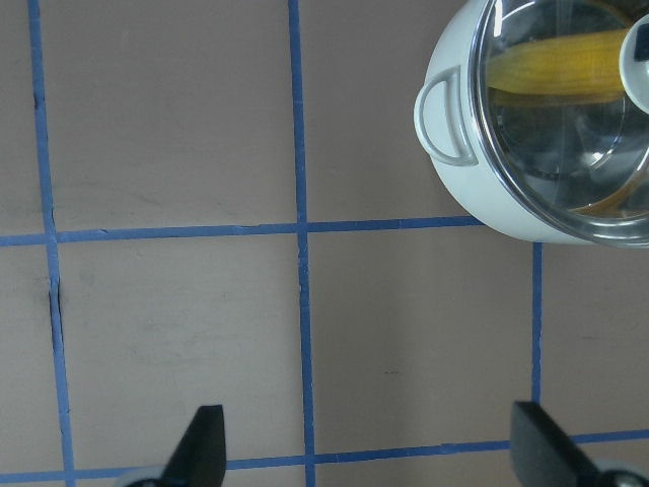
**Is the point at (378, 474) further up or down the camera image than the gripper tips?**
down

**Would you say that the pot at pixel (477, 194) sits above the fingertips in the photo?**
yes

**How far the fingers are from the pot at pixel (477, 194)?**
25.8 cm

